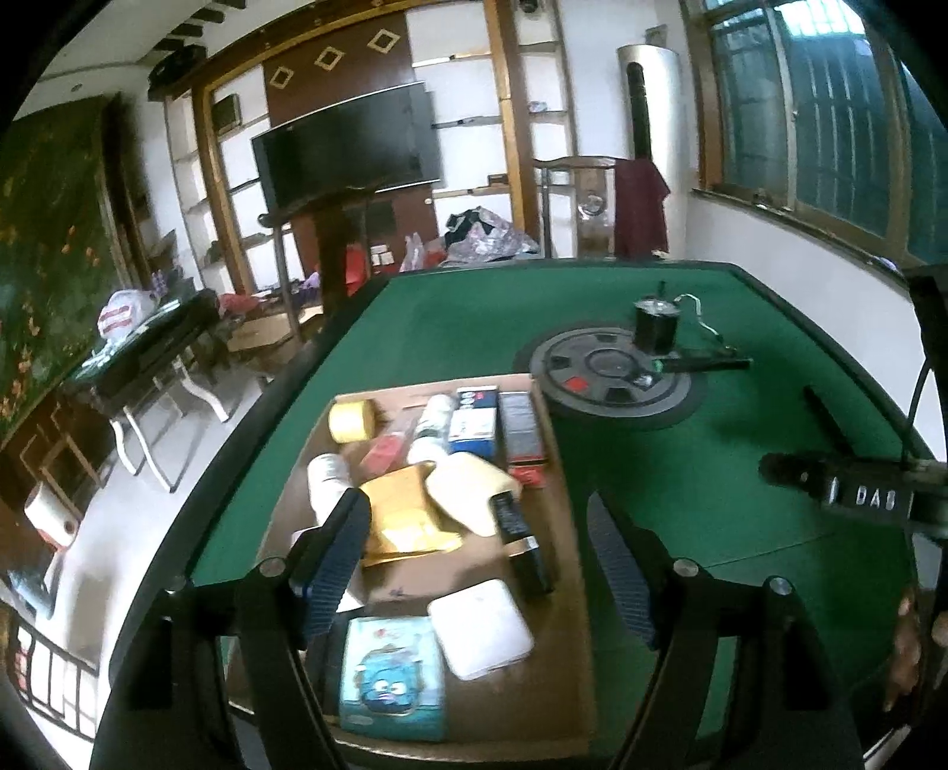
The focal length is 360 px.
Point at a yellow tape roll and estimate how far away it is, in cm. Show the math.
Location: (353, 419)
Edge pixels: (349, 402), (354, 441)
Size in pixels = √((354 − 349)² + (441 − 402)²) = 39 px
Physical size ≈ 3.7 cm
Depth = focal length × physical size / size in pixels = 360 × 3.7 / 39 = 34.2 cm
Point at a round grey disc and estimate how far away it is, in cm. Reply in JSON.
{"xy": [610, 379], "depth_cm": 37.4}
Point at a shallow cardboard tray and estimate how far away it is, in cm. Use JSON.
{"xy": [568, 592], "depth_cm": 19.4}
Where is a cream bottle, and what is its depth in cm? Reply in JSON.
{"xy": [470, 494], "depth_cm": 24.2}
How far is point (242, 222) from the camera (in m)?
2.054
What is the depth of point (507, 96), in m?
1.532
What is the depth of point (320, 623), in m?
0.068
